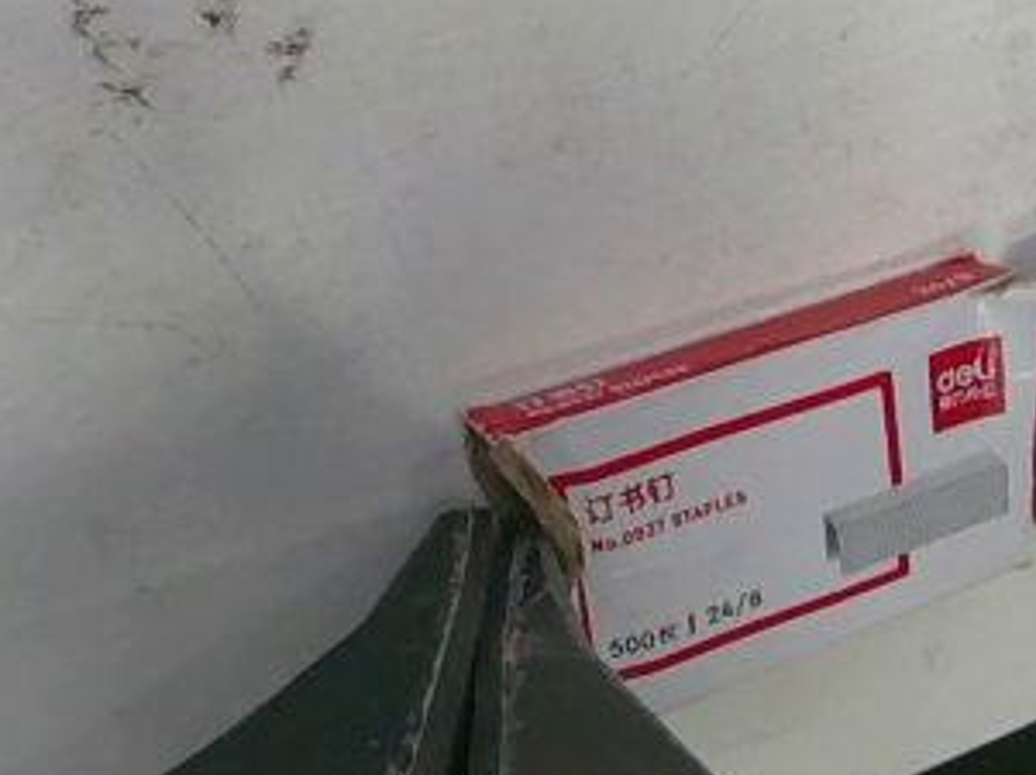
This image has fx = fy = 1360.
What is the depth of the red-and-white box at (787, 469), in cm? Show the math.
True size ≈ 3.9 cm
Opposite edges: (743, 328), (840, 633)
Size in the image = sqrt((840 - 743)^2 + (633 - 328)^2) = 320 px
Depth = focal length * true size / size in the image = 1360 * 3.9 / 320 = 16.6 cm
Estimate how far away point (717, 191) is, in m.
0.151
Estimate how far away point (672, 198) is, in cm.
14.9
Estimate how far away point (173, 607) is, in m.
0.140
